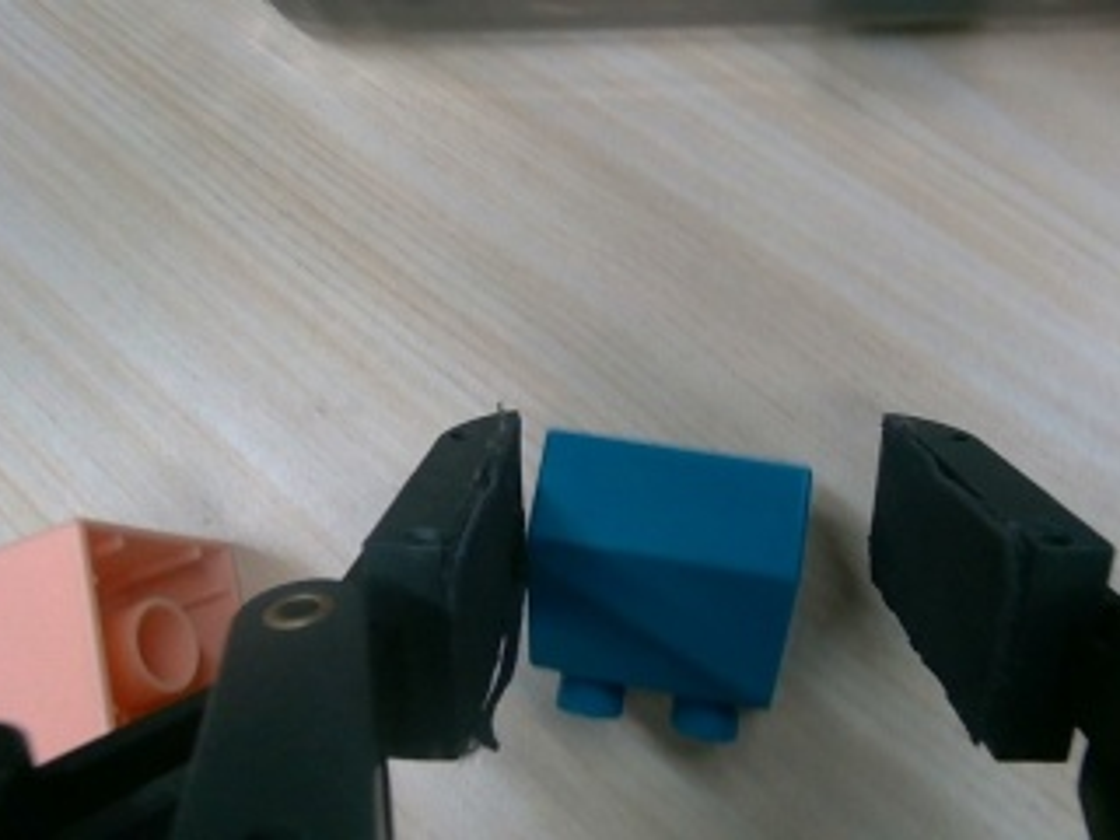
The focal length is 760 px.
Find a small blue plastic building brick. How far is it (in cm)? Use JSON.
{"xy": [670, 568], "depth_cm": 8.3}
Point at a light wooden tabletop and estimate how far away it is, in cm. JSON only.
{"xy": [946, 246], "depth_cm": 12.7}
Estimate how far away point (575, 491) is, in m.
0.086
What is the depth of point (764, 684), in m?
0.087
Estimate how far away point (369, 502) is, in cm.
12.4
